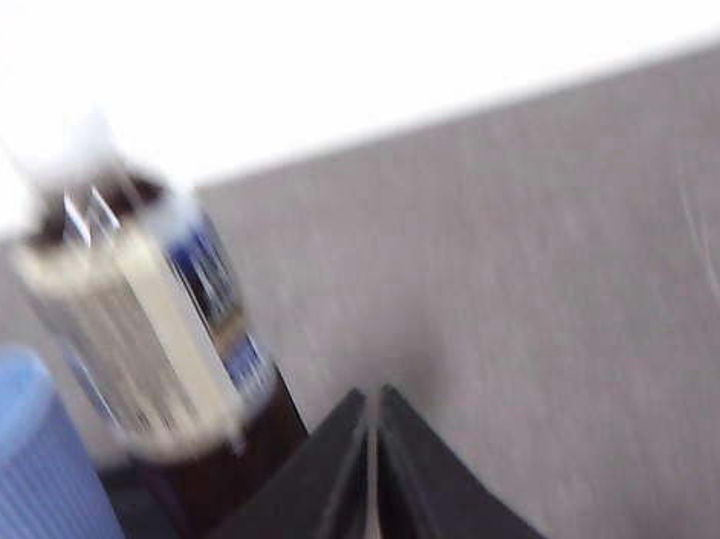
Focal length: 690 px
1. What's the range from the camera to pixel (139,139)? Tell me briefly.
Maybe 27.6 inches.
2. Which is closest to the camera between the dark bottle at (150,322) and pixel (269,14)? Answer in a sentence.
The closer one is the dark bottle at (150,322).
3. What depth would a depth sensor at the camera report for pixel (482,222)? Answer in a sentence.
It's about 19.2 inches away.
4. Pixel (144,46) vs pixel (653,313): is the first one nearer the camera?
No.
